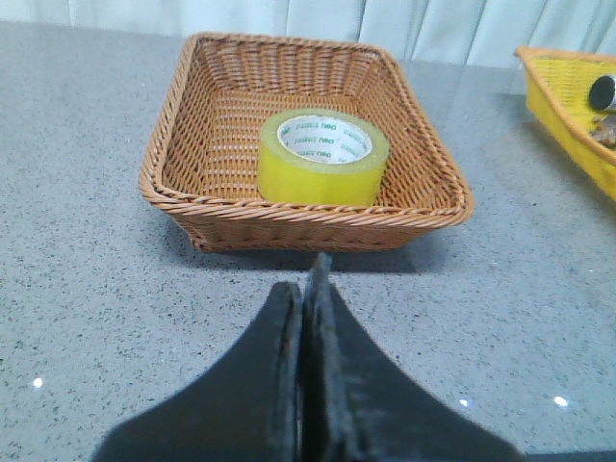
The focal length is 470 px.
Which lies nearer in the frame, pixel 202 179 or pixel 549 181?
pixel 202 179

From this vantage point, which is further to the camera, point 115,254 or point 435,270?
point 435,270

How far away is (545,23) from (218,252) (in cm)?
68.6

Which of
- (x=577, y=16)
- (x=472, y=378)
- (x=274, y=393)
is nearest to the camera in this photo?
(x=274, y=393)

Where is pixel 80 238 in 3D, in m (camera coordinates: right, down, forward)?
(-0.174, 0.022, 0.362)

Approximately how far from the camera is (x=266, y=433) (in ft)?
0.186

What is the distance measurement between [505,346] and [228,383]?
0.306 metres

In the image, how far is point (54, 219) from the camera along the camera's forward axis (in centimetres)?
37.4

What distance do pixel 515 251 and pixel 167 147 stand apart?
30.5 cm

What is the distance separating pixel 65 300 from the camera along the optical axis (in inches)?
12.38

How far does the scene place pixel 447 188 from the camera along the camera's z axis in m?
0.372

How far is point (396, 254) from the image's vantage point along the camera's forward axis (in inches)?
15.39

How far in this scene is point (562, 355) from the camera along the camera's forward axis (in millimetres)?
330

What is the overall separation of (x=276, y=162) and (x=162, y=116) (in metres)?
0.105

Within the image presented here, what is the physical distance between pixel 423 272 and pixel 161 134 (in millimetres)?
235

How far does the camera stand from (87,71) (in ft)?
1.941

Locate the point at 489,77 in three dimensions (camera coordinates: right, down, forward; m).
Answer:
(0.288, -0.210, 0.756)

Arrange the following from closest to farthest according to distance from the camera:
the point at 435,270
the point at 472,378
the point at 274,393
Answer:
the point at 274,393
the point at 472,378
the point at 435,270

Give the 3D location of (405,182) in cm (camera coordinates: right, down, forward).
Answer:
(8.8, -2.5, 42.7)

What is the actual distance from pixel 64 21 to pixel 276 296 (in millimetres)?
744

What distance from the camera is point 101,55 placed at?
25.05 inches

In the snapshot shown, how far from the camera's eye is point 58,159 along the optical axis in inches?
17.25

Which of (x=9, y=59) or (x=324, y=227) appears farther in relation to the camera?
(x=9, y=59)
